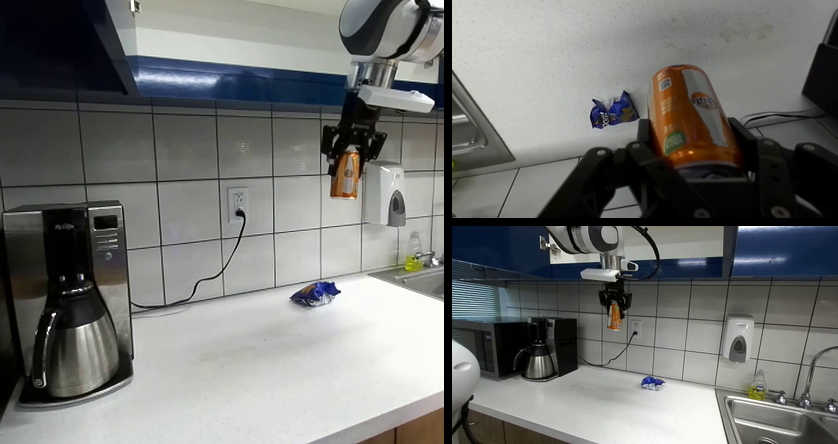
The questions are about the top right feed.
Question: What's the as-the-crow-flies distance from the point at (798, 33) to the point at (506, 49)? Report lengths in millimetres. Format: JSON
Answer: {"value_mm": 718}

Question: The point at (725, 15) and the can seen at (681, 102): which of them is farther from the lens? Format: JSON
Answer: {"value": "point at (725, 15)"}

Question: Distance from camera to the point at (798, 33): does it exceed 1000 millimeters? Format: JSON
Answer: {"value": false}

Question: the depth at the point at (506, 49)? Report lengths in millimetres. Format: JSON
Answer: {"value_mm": 505}

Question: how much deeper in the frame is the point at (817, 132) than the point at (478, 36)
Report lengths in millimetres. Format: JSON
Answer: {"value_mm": 228}

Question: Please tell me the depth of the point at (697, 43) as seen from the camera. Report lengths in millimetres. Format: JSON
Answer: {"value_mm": 551}

